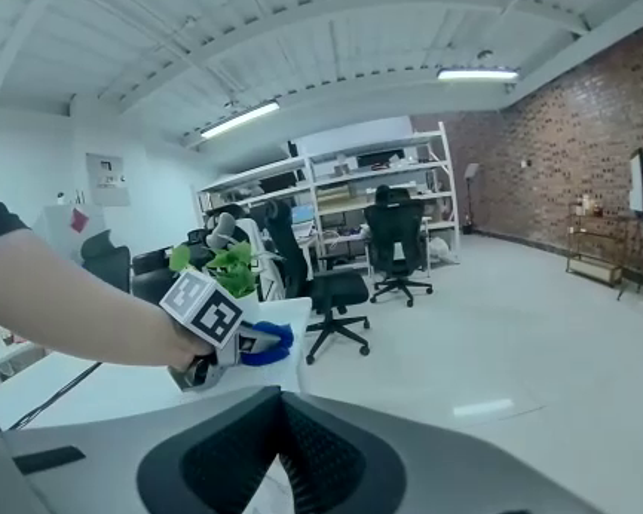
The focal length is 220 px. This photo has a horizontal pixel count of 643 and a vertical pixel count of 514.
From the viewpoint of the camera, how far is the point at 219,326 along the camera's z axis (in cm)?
24.4

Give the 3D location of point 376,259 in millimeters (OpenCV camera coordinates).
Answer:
(544, 18, 2213)

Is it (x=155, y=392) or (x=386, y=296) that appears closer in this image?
(x=155, y=392)

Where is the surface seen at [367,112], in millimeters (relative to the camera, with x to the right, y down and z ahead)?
(839, -2463, 3523)

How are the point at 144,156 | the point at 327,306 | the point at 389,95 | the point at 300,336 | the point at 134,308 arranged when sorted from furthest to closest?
the point at 389,95
the point at 144,156
the point at 327,306
the point at 300,336
the point at 134,308

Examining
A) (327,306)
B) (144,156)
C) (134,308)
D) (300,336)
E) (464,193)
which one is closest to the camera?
(134,308)

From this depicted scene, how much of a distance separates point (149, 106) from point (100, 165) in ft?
3.812

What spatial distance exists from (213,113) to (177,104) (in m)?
0.658

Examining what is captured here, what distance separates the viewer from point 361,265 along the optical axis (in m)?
3.357

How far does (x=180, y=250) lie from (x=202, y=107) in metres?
3.497

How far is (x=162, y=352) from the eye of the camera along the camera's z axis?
0.207m

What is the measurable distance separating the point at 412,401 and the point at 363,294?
702mm

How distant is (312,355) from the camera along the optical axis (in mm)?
1500

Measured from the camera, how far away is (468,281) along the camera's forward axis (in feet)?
7.943

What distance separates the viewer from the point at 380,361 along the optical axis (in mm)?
1396

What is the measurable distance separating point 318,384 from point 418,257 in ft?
4.751

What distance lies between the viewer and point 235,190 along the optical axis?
159.37 inches

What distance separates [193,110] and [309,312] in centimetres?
364.1

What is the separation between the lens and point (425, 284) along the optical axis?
7.611 feet

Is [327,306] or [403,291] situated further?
[403,291]

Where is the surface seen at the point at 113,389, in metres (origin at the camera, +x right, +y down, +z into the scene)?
(-0.363, 0.235, 0.252)

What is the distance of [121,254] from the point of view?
1.128m

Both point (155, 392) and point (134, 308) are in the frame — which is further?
point (155, 392)
